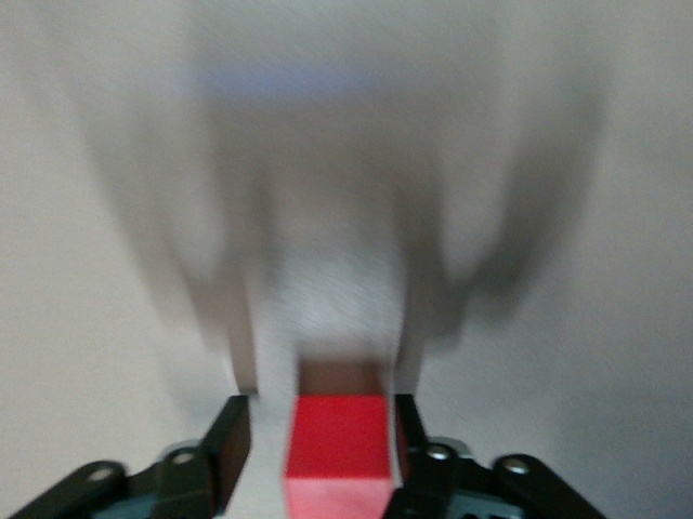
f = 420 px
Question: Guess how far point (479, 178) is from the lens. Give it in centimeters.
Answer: Roughly 11.7 centimeters from the viewpoint.

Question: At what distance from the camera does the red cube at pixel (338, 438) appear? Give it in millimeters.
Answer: Roughly 139 millimeters from the viewpoint.

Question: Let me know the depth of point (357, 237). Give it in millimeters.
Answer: 126 millimeters, roughly.

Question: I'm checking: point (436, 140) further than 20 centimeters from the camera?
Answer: No

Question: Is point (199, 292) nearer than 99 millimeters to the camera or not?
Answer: No

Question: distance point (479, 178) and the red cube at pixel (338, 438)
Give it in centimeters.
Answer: Around 9.4 centimeters, point to point.

